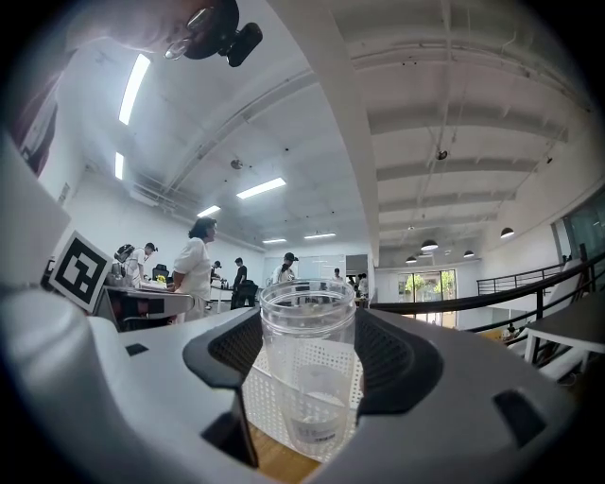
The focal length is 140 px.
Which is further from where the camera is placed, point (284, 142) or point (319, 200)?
point (319, 200)

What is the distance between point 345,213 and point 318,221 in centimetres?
123.3

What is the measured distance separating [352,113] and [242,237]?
6.17 meters

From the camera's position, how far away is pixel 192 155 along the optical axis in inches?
90.93

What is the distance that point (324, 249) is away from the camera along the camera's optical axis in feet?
19.88

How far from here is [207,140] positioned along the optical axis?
1.97 metres

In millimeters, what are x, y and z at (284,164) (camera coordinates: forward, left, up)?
(3015, 501, 1713)

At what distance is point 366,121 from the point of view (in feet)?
2.48

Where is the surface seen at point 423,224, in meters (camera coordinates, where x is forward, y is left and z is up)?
(4.582, -4.455, 0.609)

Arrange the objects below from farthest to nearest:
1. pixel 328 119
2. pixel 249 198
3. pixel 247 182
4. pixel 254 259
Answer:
1. pixel 254 259
2. pixel 249 198
3. pixel 247 182
4. pixel 328 119

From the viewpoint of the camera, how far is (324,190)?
388.0 centimetres

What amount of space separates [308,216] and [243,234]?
3046mm

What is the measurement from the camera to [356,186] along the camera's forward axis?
3.59m

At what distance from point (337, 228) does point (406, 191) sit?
312.6 centimetres

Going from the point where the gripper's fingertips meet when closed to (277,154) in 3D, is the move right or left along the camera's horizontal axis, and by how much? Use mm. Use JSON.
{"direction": "left", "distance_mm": 597}

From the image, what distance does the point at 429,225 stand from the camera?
14.591 ft

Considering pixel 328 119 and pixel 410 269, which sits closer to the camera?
pixel 328 119

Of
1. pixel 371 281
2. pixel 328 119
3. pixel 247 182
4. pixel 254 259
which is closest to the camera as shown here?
pixel 328 119

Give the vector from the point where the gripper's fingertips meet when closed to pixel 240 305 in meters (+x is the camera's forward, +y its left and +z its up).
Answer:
(3.014, 1.578, -1.529)

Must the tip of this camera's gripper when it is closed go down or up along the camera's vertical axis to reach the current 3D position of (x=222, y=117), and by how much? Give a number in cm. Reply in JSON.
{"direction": "up", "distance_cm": 200.9}

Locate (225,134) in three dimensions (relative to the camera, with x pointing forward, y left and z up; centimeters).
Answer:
(200.7, 143.1, 187.7)

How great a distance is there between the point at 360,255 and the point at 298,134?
4.55 metres

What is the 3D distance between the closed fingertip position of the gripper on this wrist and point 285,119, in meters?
2.80

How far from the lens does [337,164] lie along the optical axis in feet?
9.57

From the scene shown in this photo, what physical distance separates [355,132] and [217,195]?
4.66 metres

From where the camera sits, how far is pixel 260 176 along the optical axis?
337.4cm

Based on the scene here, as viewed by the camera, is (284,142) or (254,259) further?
(254,259)
